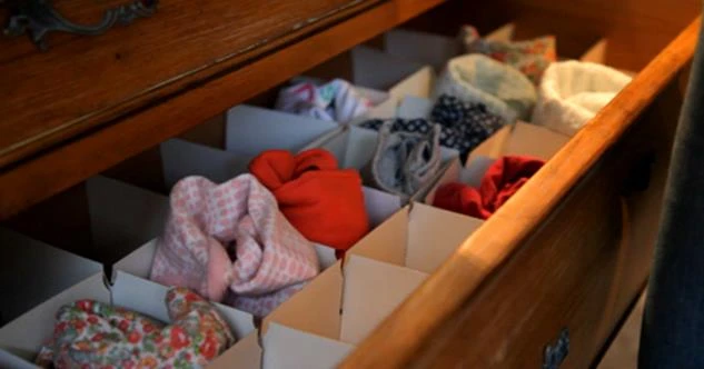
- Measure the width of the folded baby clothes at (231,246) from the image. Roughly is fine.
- 5 in
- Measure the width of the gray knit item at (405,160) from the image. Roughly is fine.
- 3 in
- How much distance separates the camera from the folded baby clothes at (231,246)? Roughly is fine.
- 44 in
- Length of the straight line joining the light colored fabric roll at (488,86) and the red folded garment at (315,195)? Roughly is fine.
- 14 in
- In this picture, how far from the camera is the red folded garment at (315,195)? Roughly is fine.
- 46 in
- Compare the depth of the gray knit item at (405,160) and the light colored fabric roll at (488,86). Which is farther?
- The light colored fabric roll
